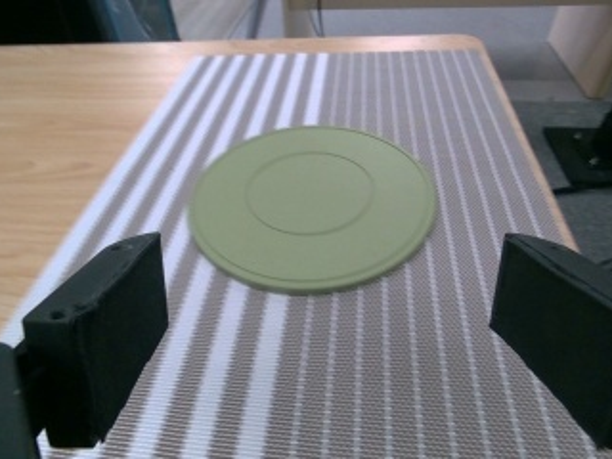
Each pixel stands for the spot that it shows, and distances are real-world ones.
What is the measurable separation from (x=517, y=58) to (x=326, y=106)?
75.45 inches

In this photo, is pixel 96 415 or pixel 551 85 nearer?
pixel 96 415

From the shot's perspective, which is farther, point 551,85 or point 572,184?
point 551,85

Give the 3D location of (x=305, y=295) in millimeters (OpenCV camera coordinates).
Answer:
(-1, 35, 223)

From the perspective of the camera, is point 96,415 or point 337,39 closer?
point 96,415

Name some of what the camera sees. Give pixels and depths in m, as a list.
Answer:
- grey-and-white striped mat (341, 366): 0.194 m
- flat green plate (312, 209): 0.264 m

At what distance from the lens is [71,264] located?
248 mm

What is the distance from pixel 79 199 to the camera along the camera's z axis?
0.957ft

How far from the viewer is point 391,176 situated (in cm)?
28.2

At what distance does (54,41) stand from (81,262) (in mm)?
1420

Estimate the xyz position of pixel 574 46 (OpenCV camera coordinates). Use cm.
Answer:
(112.7, -76.7, 176.0)

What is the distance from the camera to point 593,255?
3.514 feet

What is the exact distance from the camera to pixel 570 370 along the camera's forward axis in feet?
0.25

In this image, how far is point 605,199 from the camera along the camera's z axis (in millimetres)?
1211

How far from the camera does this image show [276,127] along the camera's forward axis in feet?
1.12

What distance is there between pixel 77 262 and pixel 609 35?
6.245ft

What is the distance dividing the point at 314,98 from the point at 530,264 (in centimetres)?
31.5

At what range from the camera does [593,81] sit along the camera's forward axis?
160.1 cm
